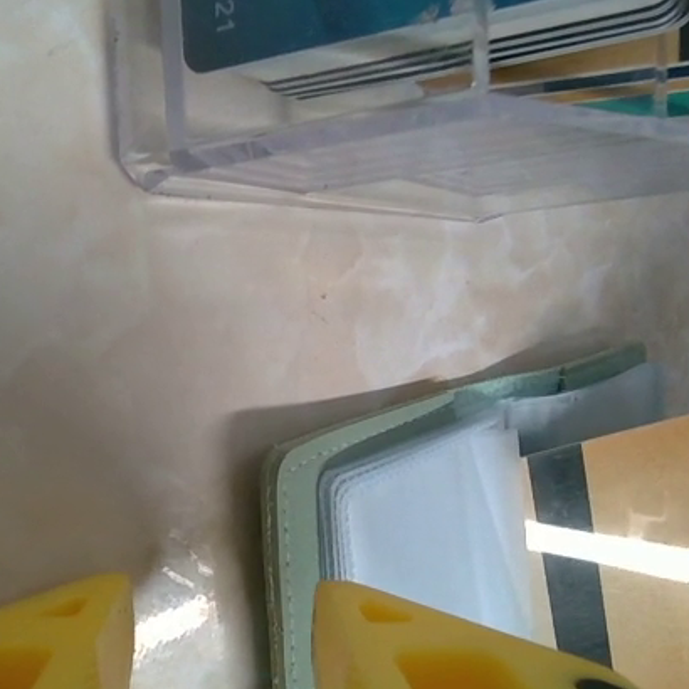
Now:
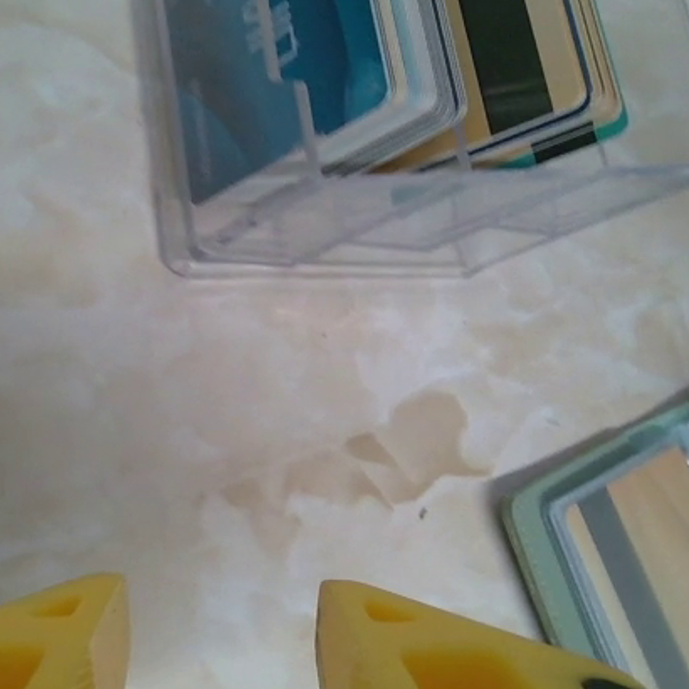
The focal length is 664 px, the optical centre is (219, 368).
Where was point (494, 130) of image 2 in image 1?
[686, 53]
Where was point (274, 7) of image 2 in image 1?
out of view
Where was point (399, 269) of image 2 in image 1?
[413, 203]
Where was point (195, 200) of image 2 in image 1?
[196, 61]
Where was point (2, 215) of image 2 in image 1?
out of view
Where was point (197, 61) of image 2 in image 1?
out of view
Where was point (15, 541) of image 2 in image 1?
out of view
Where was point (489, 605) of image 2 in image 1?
hidden
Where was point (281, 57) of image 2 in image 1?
out of view
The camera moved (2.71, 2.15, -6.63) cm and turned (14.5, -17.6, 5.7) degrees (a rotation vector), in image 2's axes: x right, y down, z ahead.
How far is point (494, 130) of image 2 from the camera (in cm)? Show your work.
Same point in image 1: (686, 53)
Lens distortion: too large to triangulate
Depth: about 14.2 cm
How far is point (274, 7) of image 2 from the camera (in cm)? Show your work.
Same point in image 1: out of view, so can't triangulate
Depth: about 14.8 cm
